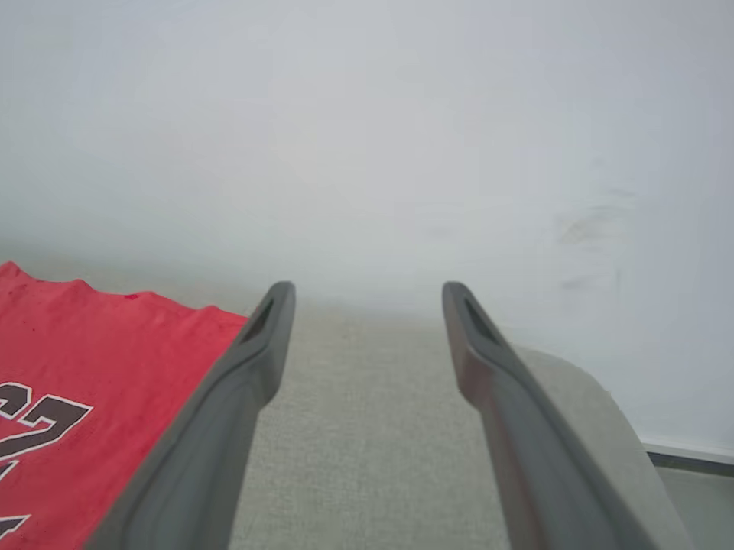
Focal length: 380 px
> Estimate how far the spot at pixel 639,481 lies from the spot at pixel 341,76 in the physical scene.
52.0 centimetres.
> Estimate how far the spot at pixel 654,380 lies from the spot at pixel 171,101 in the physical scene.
86.2 centimetres.
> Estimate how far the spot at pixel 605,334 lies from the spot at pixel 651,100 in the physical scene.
34.1 centimetres.
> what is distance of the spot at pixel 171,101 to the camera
49.1 centimetres.
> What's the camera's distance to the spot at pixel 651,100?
41.8 centimetres.
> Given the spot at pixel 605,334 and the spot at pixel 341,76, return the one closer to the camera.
The spot at pixel 341,76.
